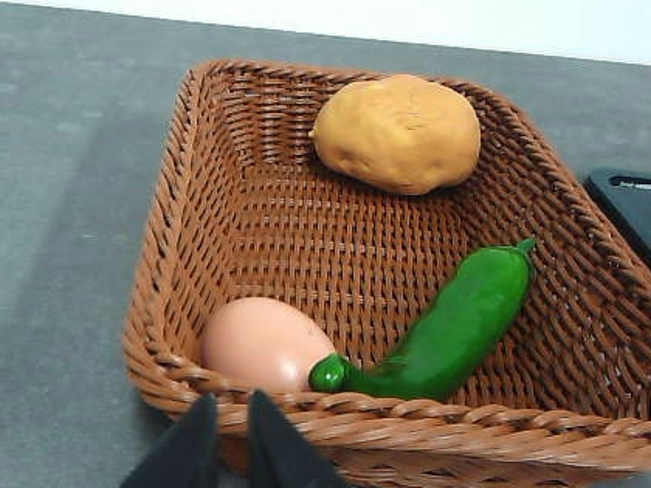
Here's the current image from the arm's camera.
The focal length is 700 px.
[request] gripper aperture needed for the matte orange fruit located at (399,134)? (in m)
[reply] 0.09 metres
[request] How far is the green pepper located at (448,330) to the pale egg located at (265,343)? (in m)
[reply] 0.08 metres
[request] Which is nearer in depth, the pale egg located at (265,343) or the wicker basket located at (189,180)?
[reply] the pale egg
